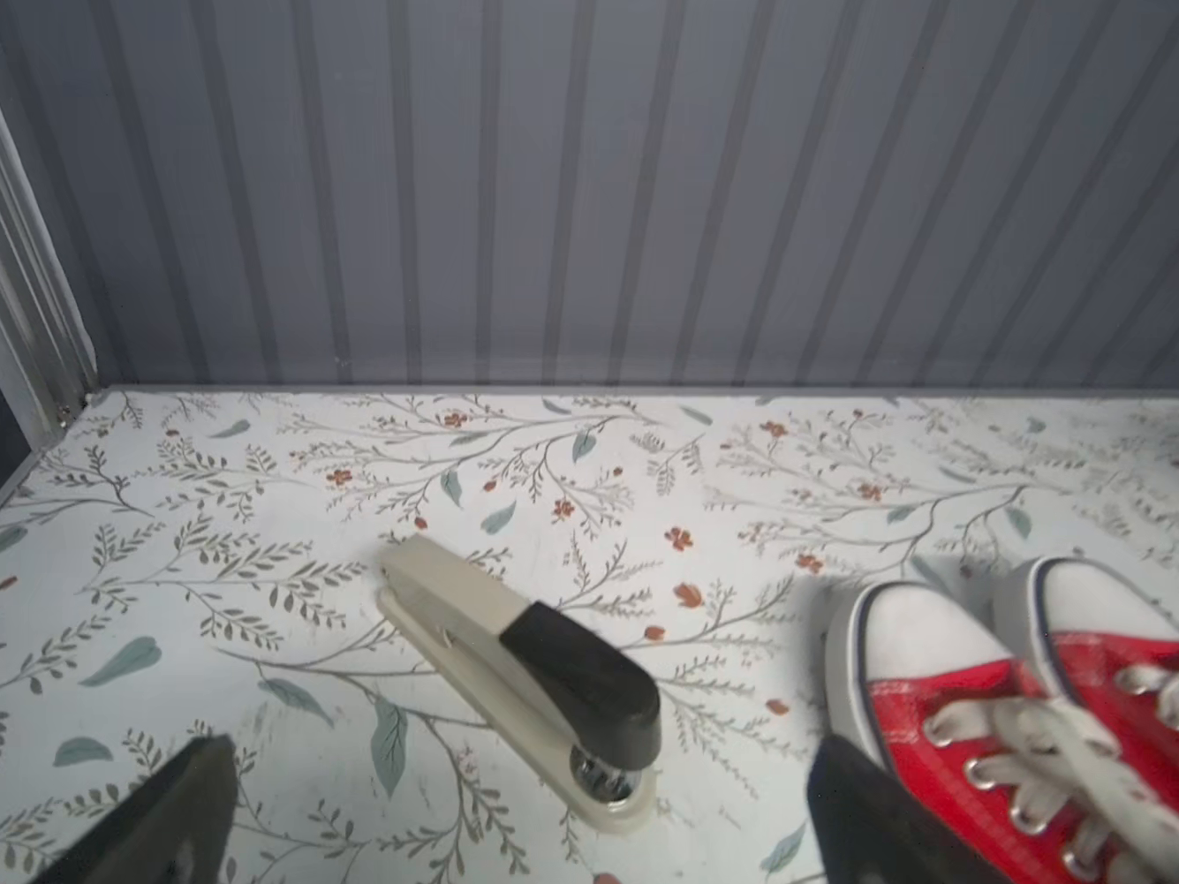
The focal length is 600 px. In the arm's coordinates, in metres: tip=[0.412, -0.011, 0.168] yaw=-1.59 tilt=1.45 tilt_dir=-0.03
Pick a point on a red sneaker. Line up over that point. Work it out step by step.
Red sneaker: at (1001, 754)
Going straight down, the gripper lands: below the image
Gap right in the image ≈ 0.189 m
Gap up in the image ≈ 0.068 m
Image right, in the arm's axes = (cos(yaw), sin(yaw)) = (cos(-1.59), sin(-1.59)) = (-0.019, -1.000)
Image up, in the arm's axes = (-sin(yaw), cos(yaw)) = (1.000, -0.019)
Move = gap right × image right + gap up × image up = 0.189 × (-0.019, -1.000) + 0.068 × (1.000, -0.019) = (0.064, -0.190) m
Goal = tip + move = (0.412, -0.011) + (0.064, -0.190) = (0.476, -0.201) m
Length of the move = √(0.064² + (-0.190)²) = 0.200 m
Lined up to begin with (within 0.02 m)? 0.200 ≥ 0.02, so no
